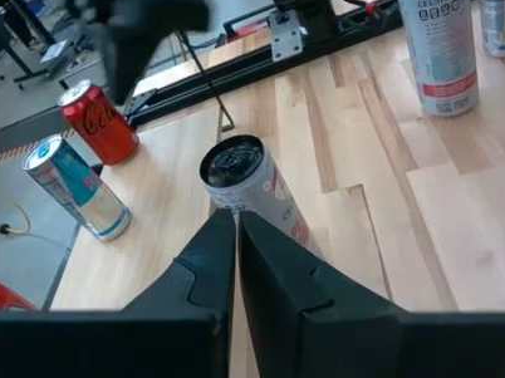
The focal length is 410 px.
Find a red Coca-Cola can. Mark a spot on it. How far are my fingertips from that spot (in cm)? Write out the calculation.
Where the fingertips would meet: pixel (235, 226), depth ≈ 11.0 cm
Red Coca-Cola can: pixel (96, 119), depth ≈ 55.8 cm
Ahead = object depth − fingertip depth = 55.8 − 11.0 = 44.8 cm
Right of the fingertips ≈ -15.0 cm
Down from the fingertips ≈ -6.8 cm
Distance = √(ahead² + right² + down²) = √(44.8² + (-15.0)² + (-6.8)²) = 47.7 cm
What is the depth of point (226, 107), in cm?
67.1
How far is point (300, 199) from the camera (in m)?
0.46
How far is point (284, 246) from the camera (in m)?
0.08
